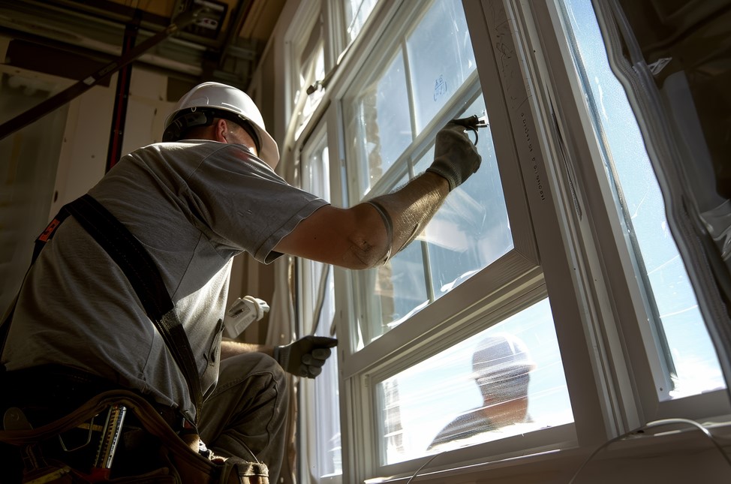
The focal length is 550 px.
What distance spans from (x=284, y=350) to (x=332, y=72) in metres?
1.06

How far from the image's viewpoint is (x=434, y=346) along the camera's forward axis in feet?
4.35

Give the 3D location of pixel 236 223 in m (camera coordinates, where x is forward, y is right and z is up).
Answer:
(1.12, -0.27, 0.04)

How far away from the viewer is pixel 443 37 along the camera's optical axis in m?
1.52

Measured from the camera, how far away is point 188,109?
1.72m

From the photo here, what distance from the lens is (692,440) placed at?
2.06 ft

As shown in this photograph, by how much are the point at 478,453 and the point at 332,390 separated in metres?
1.03

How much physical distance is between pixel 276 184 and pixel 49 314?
490 millimetres

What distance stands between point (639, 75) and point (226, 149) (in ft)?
2.79

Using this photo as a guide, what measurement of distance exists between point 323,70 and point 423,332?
1.59 meters

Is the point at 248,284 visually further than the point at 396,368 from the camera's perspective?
Yes

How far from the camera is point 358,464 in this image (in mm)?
1600

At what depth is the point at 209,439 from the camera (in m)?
1.61

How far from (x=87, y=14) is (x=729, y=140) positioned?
356 cm

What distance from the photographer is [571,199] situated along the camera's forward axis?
0.90 metres

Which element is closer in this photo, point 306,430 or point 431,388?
point 431,388

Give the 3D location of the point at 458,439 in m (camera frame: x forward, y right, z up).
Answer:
(1.20, 0.20, -0.43)

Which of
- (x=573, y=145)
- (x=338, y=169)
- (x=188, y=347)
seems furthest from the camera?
(x=338, y=169)

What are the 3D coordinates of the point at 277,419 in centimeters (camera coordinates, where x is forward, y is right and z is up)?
(173, -28, -56)

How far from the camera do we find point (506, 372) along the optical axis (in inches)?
43.0

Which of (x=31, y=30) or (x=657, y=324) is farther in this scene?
(x=31, y=30)

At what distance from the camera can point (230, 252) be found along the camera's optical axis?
129 cm

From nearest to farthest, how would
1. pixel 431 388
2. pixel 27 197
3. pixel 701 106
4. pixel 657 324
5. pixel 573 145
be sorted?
pixel 701 106, pixel 657 324, pixel 573 145, pixel 431 388, pixel 27 197
